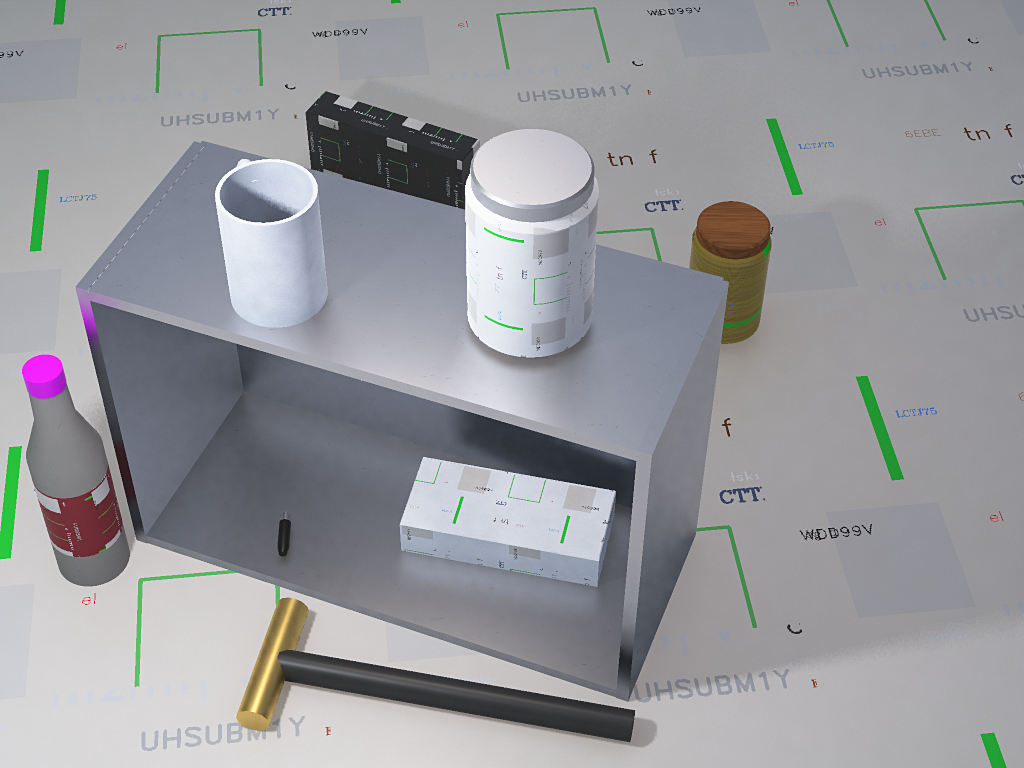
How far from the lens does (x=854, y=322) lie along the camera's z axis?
1.68 meters

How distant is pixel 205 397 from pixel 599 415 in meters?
0.46

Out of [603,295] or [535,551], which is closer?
[603,295]

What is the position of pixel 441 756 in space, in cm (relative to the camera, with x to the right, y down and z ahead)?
(-5.4, 28.7, 135.1)

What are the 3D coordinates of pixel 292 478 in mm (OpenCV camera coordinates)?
(-192, 83, 1529)

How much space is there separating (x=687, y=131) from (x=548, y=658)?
70.4cm

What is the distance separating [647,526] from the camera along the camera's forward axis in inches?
48.62

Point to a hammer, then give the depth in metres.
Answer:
[408,687], 1.366 metres

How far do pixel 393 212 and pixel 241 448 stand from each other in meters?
0.32

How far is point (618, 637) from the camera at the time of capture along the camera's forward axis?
1.42 m

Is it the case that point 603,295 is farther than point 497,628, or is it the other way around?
point 497,628

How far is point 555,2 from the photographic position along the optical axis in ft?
6.70

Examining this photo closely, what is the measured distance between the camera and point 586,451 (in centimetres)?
147.8

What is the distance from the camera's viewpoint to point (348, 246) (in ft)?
4.30

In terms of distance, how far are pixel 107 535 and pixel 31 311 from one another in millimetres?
348

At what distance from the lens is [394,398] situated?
1.52 m

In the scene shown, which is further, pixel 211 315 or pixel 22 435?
pixel 22 435

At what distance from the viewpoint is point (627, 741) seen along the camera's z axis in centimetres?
135.0

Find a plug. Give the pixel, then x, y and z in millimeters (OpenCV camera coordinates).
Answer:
[284,534], at (-191, 127, 1473)
